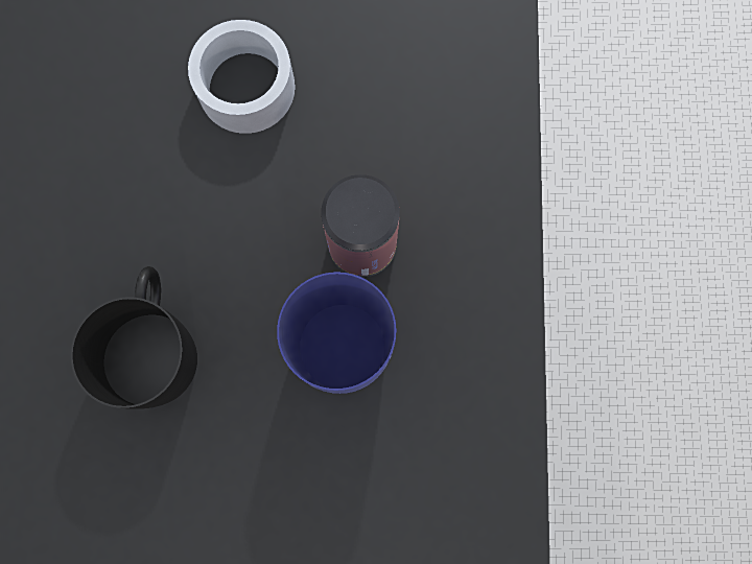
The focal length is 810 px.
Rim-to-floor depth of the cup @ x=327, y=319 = 12 cm
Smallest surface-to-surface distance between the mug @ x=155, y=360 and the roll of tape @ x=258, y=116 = 16 cm
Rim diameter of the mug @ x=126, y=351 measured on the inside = 9 cm
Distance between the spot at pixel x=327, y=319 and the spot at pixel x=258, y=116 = 21 cm
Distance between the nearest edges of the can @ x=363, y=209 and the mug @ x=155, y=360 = 15 cm
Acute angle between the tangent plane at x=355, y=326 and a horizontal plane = 0°
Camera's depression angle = 79°
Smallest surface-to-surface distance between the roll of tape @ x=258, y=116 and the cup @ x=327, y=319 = 19 cm
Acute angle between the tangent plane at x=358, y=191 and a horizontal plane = 0°
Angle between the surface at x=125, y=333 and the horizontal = 0°
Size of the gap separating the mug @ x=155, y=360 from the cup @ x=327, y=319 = 9 cm
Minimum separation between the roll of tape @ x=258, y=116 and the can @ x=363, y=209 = 12 cm
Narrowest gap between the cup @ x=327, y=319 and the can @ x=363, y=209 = 2 cm
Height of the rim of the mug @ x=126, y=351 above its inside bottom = 7 cm
